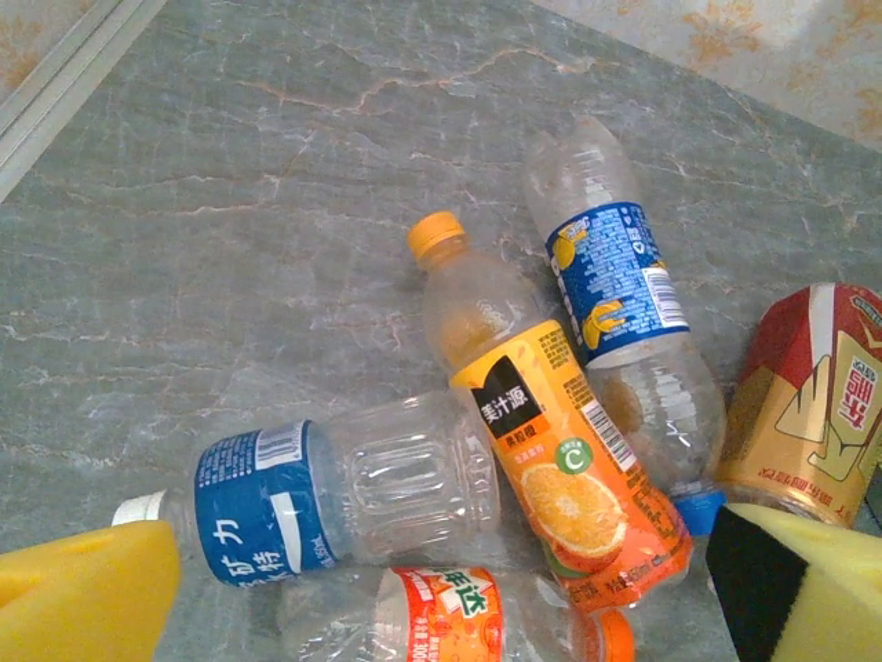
Should the jaws be shifted right to match up with the orange bottle @ (572, 470)?
yes

Where along the depth axis is the orange bottle @ (572, 470), counting from the camera? In cm, please. Roughly is fine. Reply in plain English.
Its depth is about 24 centimetres.

